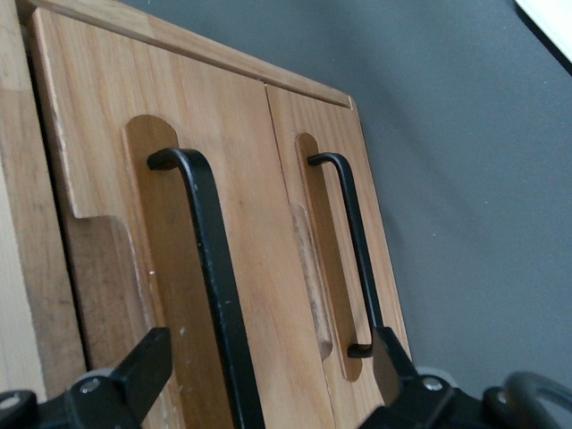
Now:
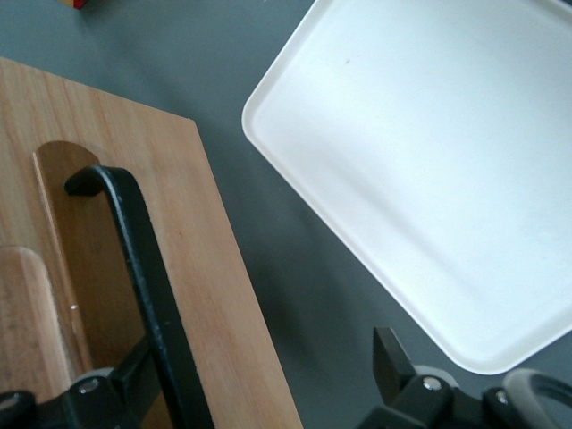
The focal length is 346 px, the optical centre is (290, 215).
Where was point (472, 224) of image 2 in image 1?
out of view
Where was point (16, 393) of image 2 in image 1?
on the gripper
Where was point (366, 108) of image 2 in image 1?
out of view
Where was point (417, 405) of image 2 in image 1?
on the gripper
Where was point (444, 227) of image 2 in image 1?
out of view
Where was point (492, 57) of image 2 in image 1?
out of view
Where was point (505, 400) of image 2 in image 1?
on the gripper
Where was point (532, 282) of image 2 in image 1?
out of view
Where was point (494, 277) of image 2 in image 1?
out of view
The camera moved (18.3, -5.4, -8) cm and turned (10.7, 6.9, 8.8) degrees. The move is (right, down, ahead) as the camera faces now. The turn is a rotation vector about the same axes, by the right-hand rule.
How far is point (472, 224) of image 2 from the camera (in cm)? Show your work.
In image 1: out of view, so can't triangulate
Estimated depth ≈ 31.4 cm
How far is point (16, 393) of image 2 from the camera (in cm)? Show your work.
In image 1: it moves with the camera, so can't triangulate
Estimated depth ≈ 9.4 cm
